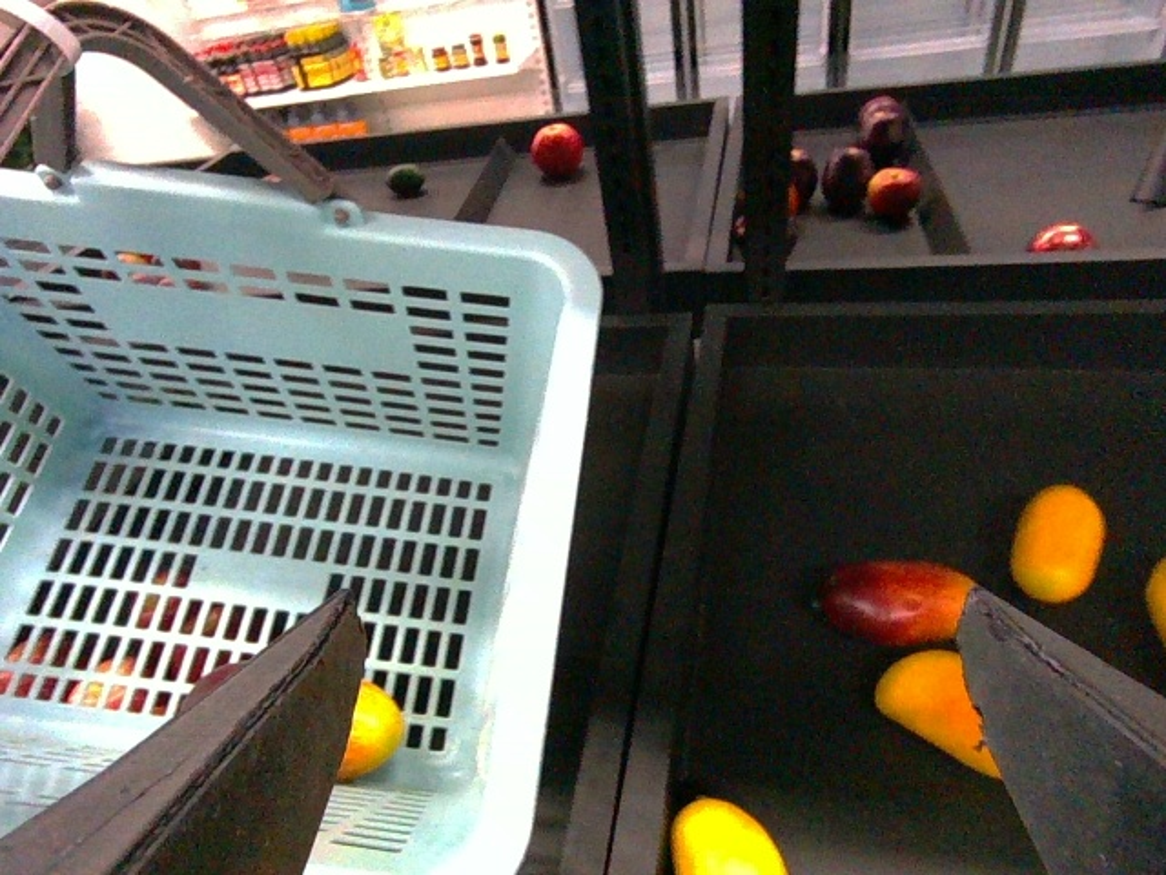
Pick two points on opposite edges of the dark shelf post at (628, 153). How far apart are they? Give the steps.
Physical size ≈ 5.5 cm
Opposite edges: (597, 157), (649, 151)
Size in pixels = √((649 - 597)² + (157 - 151)²) = 52 px
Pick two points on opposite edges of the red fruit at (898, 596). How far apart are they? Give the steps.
Physical size ≈ 6.1 cm
Opposite edges: (898, 562), (898, 644)
Size in pixels = 644 - 562 = 82 px
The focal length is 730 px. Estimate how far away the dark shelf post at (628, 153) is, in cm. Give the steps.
Depth = focal length · physical size / size in pixels = 730 · 5.5 / 52 = 77.2 cm
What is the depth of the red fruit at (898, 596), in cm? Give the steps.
Depth = focal length · physical size / size in pixels = 730 · 6.1 / 82 = 54.3 cm
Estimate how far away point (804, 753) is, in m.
0.489
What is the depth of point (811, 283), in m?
0.834
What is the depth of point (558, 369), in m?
0.313
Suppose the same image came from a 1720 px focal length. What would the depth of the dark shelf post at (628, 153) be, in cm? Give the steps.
Depth = focal length · physical size / size in pixels = 1720 · 5.5 / 52 = 181.9 cm
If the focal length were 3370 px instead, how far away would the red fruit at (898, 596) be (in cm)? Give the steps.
Depth = focal length · physical size / size in pixels = 3370 · 6.1 / 82 = 250.7 cm
